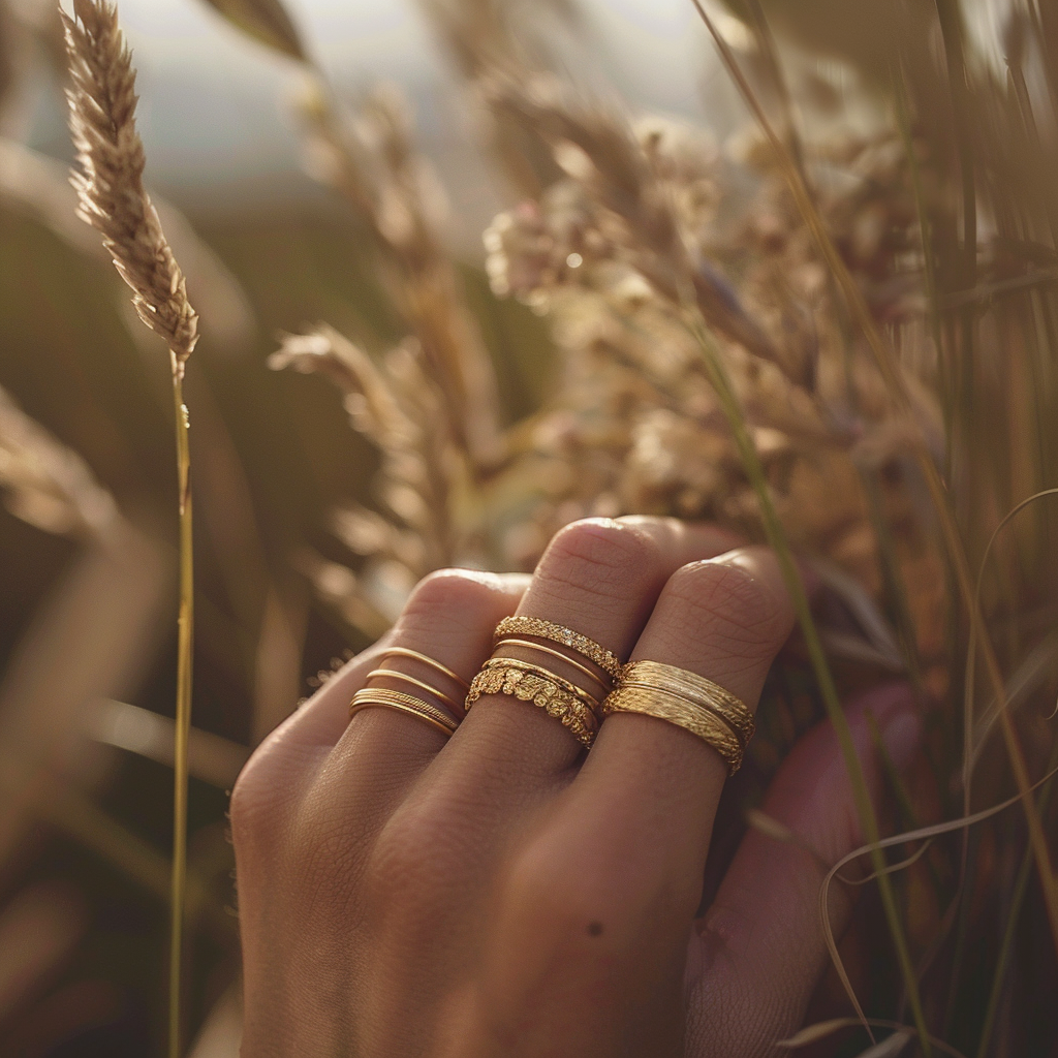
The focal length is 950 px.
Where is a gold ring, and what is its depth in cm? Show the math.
Pixel: (692, 693)
Opposite edges: (627, 663), (755, 724)
Apparent size = √((755 - 627)² + (724 - 663)²) = 142 px
True size ≈ 2.0 cm
Distance = focal length × true size / apparent size = 950 × 2.0 / 142 = 13.4 cm
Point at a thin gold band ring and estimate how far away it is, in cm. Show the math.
Pixel: (557, 655)
Opposite edges: (503, 635), (610, 685)
Apparent size = √((610 - 503)² + (685 - 635)²) = 118 px
True size ≈ 1.7 cm
Distance = focal length × true size / apparent size = 950 × 1.7 / 118 = 13.7 cm
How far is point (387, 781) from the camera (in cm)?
14.1
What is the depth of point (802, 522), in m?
0.180
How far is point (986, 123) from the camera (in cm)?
11.9
